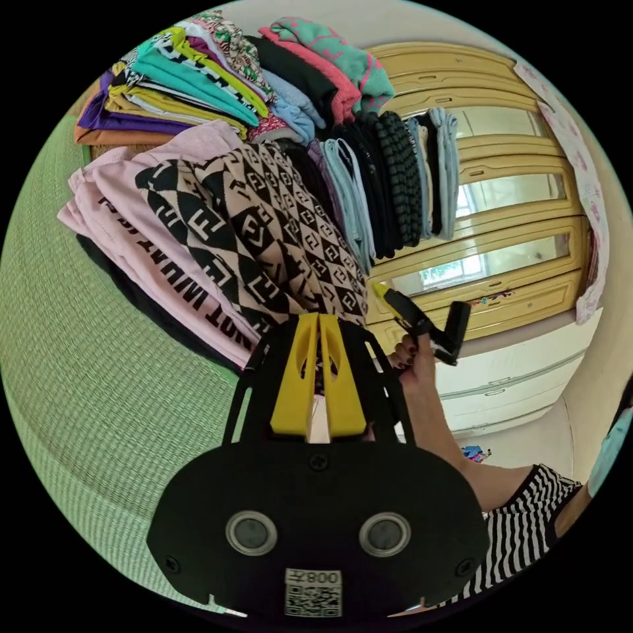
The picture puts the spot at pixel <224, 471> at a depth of 4.2 cm.
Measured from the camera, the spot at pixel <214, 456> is 4.6 cm away.
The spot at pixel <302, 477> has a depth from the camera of 4.3 cm.
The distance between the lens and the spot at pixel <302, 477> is 4.3 cm.
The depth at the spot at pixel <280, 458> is 4.8 cm.
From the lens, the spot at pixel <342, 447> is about 5.1 cm away.
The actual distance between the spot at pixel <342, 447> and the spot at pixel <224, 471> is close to 3.8 cm.
